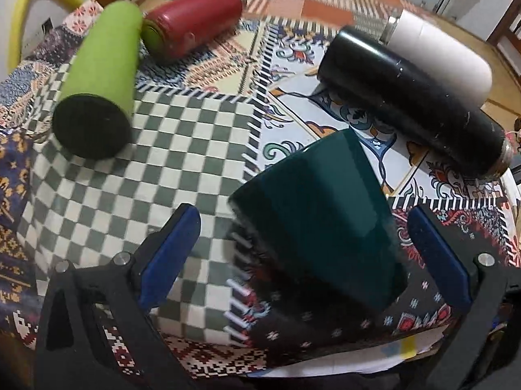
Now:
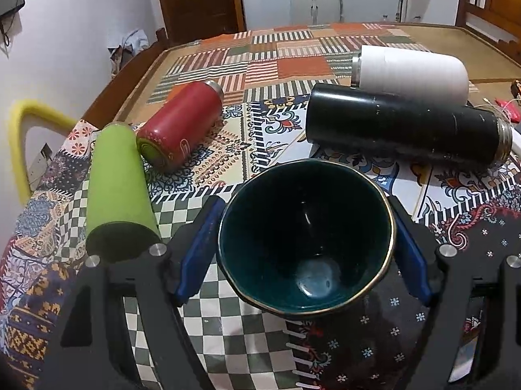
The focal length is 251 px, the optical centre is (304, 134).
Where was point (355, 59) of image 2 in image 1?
[391, 20]
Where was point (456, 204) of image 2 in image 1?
[438, 198]
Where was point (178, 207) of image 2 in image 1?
[161, 101]
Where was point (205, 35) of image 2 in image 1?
out of view
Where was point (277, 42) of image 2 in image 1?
out of view
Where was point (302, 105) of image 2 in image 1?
[320, 43]
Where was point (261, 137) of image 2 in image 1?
[270, 58]
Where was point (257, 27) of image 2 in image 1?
out of view
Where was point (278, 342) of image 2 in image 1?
[220, 276]
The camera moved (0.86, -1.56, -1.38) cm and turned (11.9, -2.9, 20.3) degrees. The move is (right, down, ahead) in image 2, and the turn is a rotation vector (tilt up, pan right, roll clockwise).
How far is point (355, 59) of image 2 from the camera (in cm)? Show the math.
In image 1: (391, 20)
Lens distortion: too large to triangulate
Estimated depth ≈ 26.9 cm
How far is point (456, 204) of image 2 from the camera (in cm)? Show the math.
In image 1: (438, 198)
Lens distortion: too large to triangulate
Estimated depth ≈ 19.5 cm
